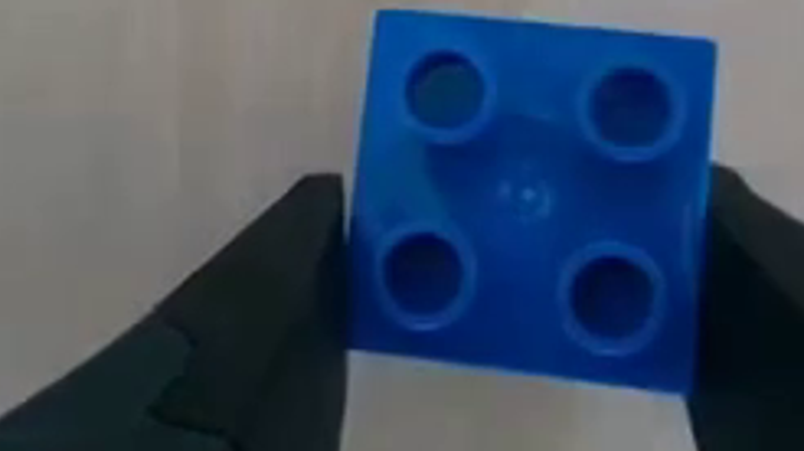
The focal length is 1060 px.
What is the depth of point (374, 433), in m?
0.128
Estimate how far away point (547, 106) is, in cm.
9.3
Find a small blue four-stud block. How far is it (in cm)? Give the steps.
Pixel: (531, 197)
Edges: (353, 184), (701, 217)
Span in pixels = sqrt((701 - 353)^2 + (217 - 184)^2) = 350 px
Physical span: about 3.0 cm
Distance = focal length * physical span / span in pixels = 1060 * 3.0 / 350 = 9.1 cm
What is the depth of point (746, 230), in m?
0.092
